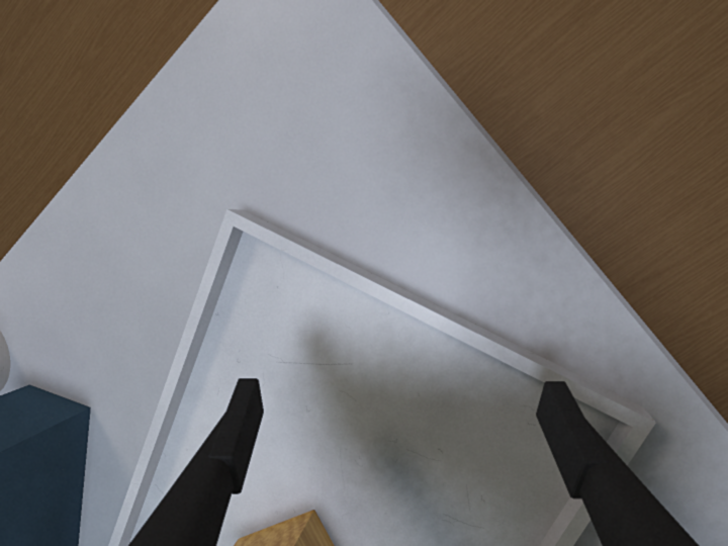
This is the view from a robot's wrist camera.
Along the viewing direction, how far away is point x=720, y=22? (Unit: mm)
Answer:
Somewhere near 721 millimeters.
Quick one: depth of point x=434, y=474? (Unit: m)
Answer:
0.186 meters.
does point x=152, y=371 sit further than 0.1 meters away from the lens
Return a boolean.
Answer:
true
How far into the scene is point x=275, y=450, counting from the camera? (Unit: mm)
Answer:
About 204 millimeters from the camera.
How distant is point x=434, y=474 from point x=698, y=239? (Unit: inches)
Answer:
roughly 32.5 inches
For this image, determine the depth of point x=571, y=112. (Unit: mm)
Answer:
Close to 793 millimeters.
